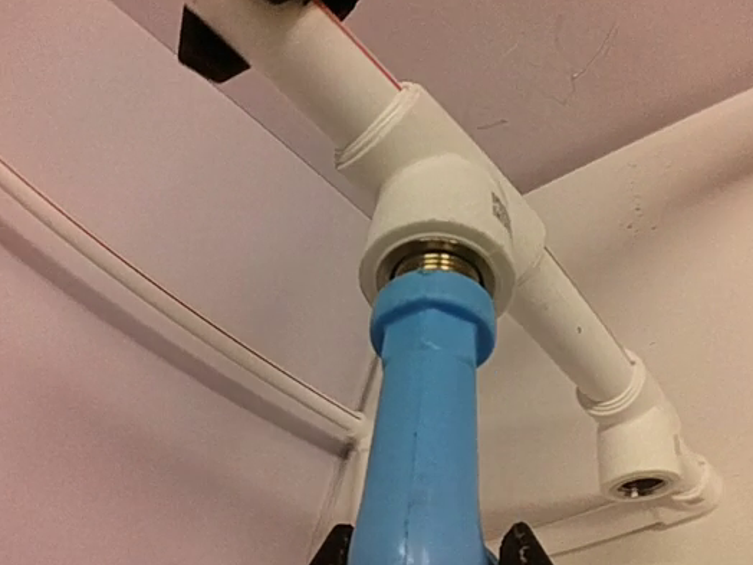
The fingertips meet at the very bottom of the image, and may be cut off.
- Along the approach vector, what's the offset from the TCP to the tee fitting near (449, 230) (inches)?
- Approximately 1.6in
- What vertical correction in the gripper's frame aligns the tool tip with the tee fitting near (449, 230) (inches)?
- 2.1in up
